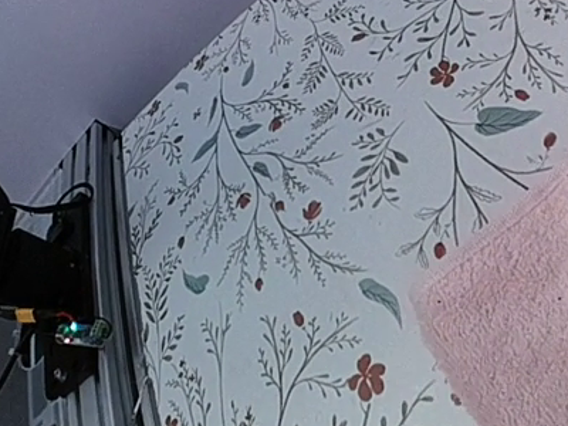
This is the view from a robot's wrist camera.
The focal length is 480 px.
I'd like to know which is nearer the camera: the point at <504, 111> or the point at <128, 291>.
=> the point at <504, 111>
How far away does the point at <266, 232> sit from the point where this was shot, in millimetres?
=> 278 millimeters
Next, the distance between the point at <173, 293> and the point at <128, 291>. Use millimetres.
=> 54 millimeters
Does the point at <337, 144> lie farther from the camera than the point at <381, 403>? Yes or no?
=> yes
